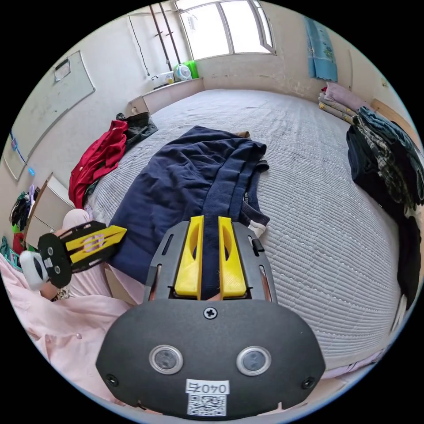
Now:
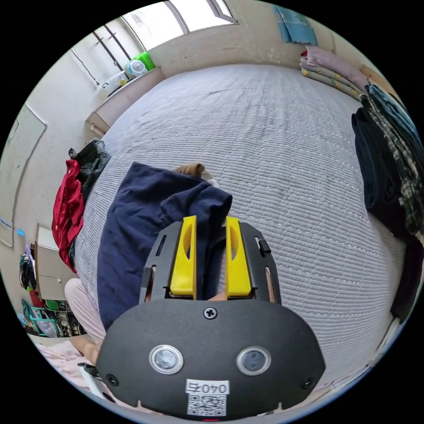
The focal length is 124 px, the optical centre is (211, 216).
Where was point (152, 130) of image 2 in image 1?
[201, 119]
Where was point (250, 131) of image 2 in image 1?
[274, 131]
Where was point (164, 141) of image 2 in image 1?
[213, 125]
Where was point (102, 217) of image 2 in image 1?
[148, 159]
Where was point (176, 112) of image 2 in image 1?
[221, 113]
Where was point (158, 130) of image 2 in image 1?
[207, 119]
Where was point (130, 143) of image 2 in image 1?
[180, 123]
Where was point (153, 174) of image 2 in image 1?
[213, 132]
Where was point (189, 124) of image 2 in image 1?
[233, 121]
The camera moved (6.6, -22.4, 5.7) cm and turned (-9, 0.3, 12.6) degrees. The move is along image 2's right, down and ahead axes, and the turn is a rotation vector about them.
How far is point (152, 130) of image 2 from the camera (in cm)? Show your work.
Same point in image 1: (201, 119)
Lens distortion: too large to triangulate
Estimated depth ≈ 40.6 cm
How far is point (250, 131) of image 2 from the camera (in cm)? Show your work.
Same point in image 1: (274, 131)
Lens distortion: too large to triangulate
Estimated depth ≈ 27.3 cm
